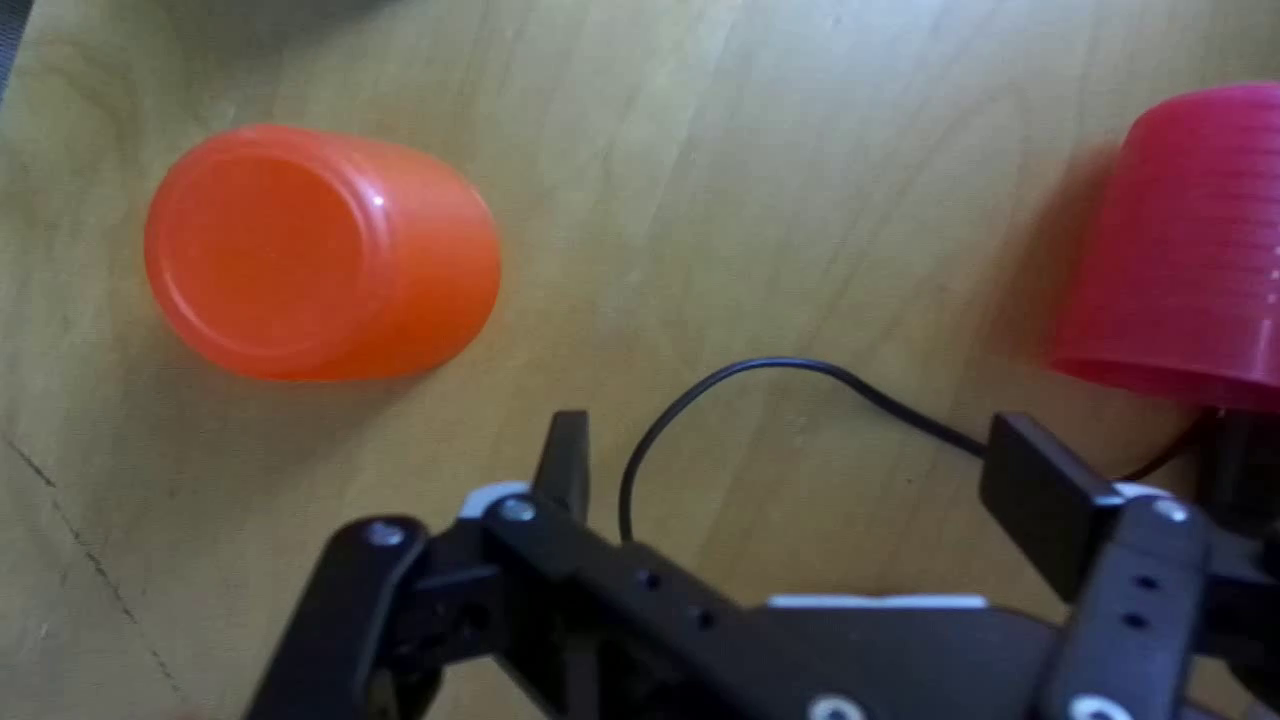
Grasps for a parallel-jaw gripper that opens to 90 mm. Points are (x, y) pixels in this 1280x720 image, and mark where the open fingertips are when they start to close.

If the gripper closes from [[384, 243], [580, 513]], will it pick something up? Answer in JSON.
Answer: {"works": false, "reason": "finger_hits_object"}

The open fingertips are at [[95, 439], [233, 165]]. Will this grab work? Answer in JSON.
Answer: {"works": false, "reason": "finger_hits_object"}

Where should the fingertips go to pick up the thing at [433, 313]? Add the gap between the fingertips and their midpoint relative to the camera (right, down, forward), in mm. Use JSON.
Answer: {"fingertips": [[340, 412], [347, 100]], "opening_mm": 80, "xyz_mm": [-78, -26, 189]}

